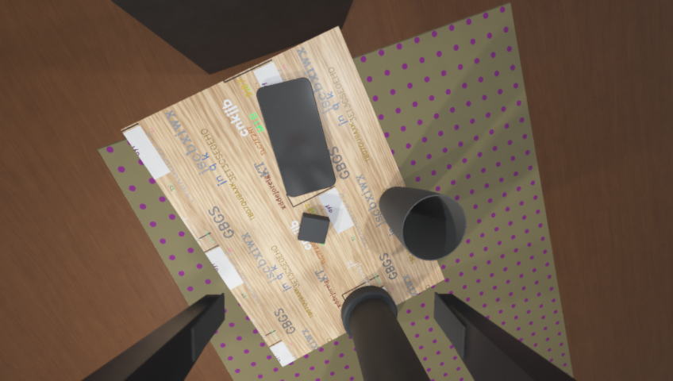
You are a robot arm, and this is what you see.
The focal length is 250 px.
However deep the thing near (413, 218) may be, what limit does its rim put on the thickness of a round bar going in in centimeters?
Roughly 7.3 centimeters.
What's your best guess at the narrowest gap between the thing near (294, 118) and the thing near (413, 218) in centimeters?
Roughly 7.2 centimeters.
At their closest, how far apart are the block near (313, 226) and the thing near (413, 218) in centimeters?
Roughly 7.5 centimeters.
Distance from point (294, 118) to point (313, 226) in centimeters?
Roughly 14.9 centimeters.
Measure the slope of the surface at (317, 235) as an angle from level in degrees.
Roughly 0°.
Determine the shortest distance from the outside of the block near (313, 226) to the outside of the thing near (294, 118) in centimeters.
Roughly 2.6 centimeters.
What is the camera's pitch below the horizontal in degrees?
Roughly 76°.
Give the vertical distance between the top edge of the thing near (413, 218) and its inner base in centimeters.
Roughly 10.8 centimeters.
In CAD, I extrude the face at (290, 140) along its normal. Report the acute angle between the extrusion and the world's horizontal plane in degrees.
Roughly 90°.
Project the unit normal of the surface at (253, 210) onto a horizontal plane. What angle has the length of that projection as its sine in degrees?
Roughly 0°.
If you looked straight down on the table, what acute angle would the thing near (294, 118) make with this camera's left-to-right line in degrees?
Roughly 76°.
